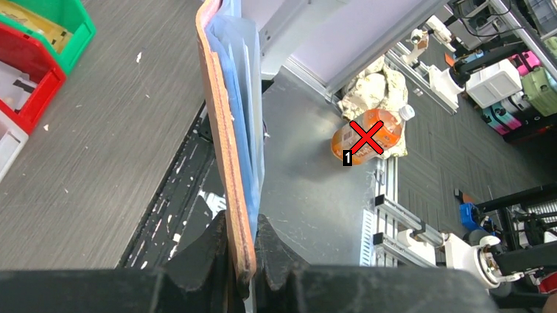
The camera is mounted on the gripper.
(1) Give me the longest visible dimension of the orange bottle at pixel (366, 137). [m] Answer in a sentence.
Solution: Lengthwise, the orange bottle at pixel (366, 137) comes in at around 0.200 m.
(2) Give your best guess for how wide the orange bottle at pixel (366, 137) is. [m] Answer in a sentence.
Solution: Width-wise, the orange bottle at pixel (366, 137) comes in at 0.101 m.
